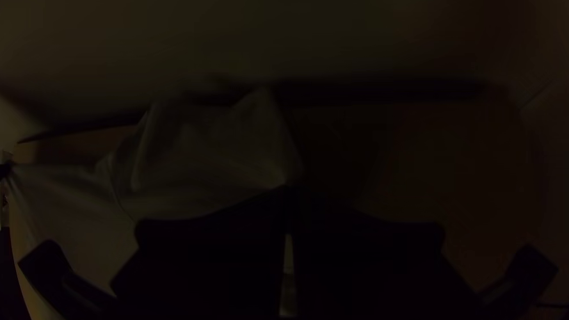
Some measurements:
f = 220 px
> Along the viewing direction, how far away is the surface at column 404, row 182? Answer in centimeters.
Around 16.8 cm.
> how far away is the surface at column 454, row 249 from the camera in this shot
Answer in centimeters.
It's 14.7 cm away.
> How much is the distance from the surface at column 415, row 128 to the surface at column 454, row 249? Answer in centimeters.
About 12.5 cm.
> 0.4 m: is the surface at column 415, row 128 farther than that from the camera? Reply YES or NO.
NO.
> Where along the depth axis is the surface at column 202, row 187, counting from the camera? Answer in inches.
5.9 in.
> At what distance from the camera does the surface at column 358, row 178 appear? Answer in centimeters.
17.3 cm.
